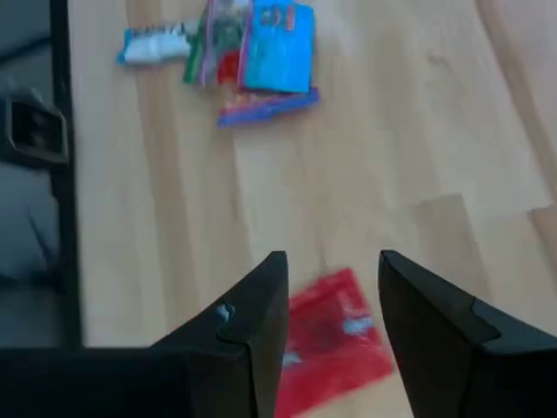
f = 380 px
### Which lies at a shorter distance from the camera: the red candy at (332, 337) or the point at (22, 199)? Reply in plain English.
The red candy at (332, 337) is closer to the camera.

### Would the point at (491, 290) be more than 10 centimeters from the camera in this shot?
yes

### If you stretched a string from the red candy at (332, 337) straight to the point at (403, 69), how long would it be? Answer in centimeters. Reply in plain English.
Straight line: 17.1 centimeters.

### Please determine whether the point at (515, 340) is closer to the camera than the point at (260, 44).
yes

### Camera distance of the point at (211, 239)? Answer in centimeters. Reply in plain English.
It's 26.2 centimeters away.

